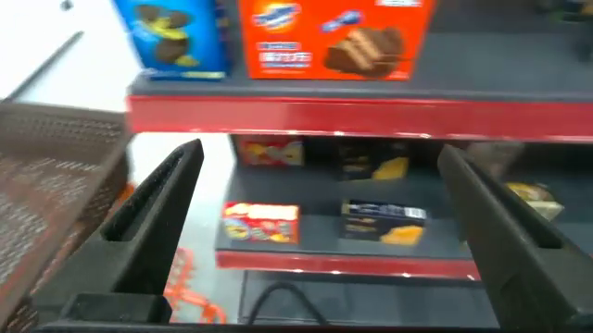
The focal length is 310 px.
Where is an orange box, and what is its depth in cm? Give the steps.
Pixel: (345, 40)
Endpoints: (244, 39), (422, 39)
Apparent size = 422 - 244 = 178 px
Physical size ~ 17.4 cm
Distance = focal length * physical size / apparent size = 310 * 17.4 / 178 = 30.3 cm
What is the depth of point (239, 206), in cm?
67.4
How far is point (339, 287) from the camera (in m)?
1.151
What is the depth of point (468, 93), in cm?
31.9
